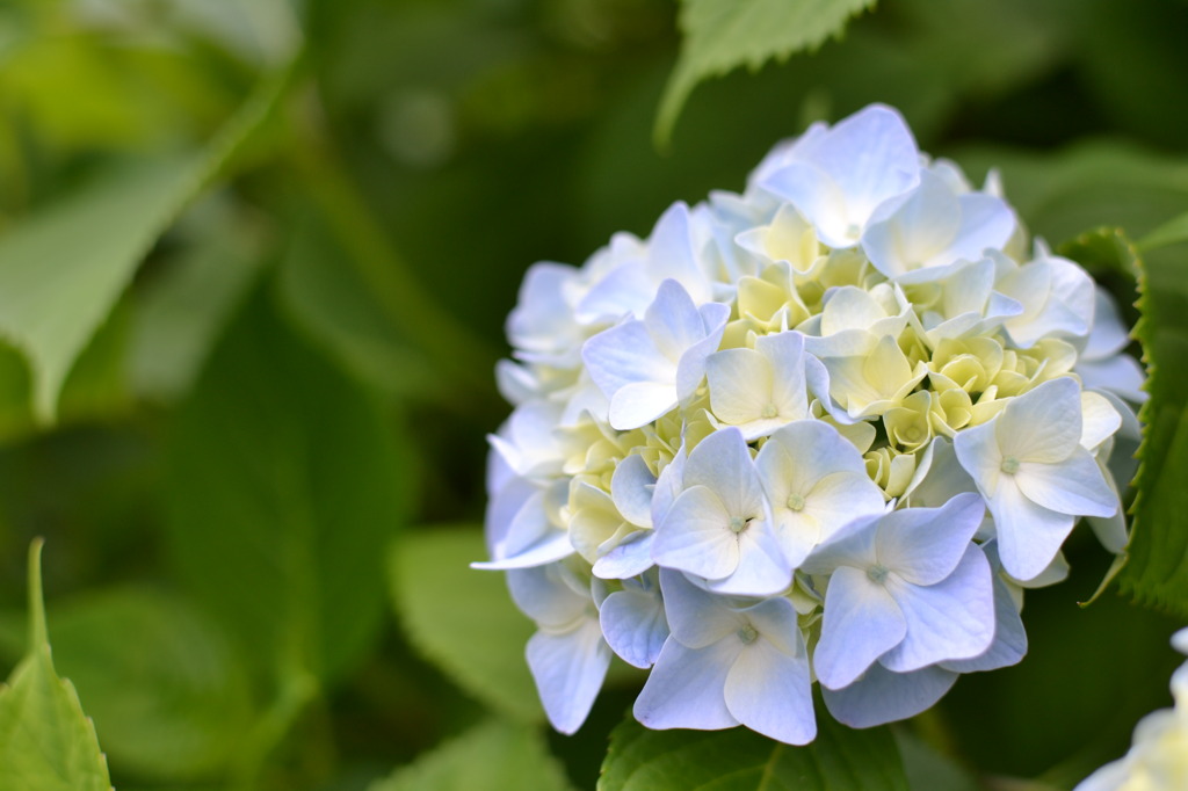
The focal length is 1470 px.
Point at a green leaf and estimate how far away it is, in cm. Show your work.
Pixel: (284, 498)
Opposite edges: (259, 295), (309, 673)
Apparent size = √((309 - 259)² + (673 - 295)²) = 381 px
Real size ≈ 11.1 cm
Depth = focal length × real size / apparent size = 1470 × 11.1 / 381 = 42.8 cm
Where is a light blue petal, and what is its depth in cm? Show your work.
Pixel: (888, 696)
Opposite edges: (827, 708), (956, 679)
Apparent size = √((956 - 827)² + (708 - 679)²) = 132 px
Real size ≈ 2.5 cm
Depth = focal length × real size / apparent size = 1470 × 2.5 / 132 = 27.8 cm
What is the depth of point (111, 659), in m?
0.422
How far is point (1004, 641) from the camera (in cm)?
26.8
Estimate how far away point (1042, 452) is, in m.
0.270
